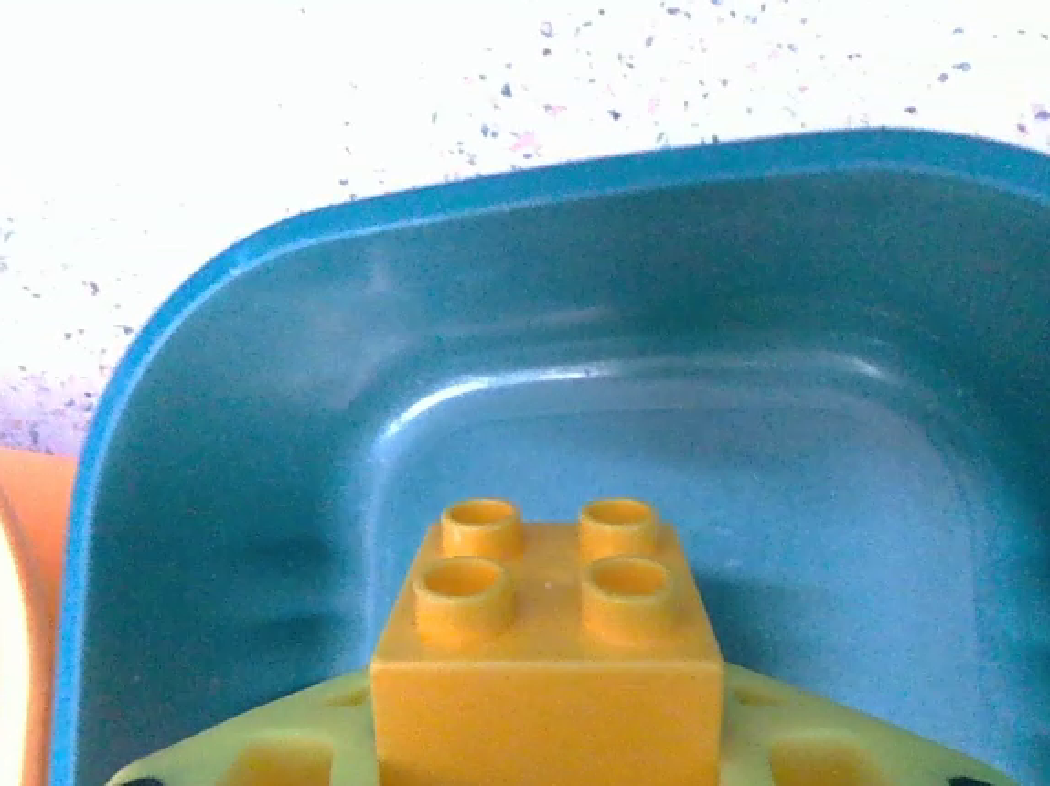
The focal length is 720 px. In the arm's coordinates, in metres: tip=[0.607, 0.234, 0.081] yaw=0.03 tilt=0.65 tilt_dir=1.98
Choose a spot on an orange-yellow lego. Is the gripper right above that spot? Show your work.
Orange-yellow lego: pixel (549, 693)
Spot straight below the gripper: (551, 700)
Offset right in the image ≈ 0.008 m
Offset up in the image ≈ 0.007 m
Image right, in the arm's axes = (cos(yaw), sin(yaw)) = (cos(0.03), sin(0.03)) = (1.000, 0.030)
Image up, in the arm's axes = (-sin(yaw), cos(yaw)) = (-0.030, 1.000)
Move = offset right * image right + offset up * image up = 0.008 * (1.000, 0.030) + 0.007 * (-0.030, 1.000) = (0.008, 0.007) m
Goal = tip + move = (0.607, 0.234) + (0.008, 0.007) = (0.615, 0.241) m
Length of the move = sqrt(0.008^2 + 0.007^2) = 0.011 m
Lined up (within 0.02 m)? 0.011 < 0.02, so yes
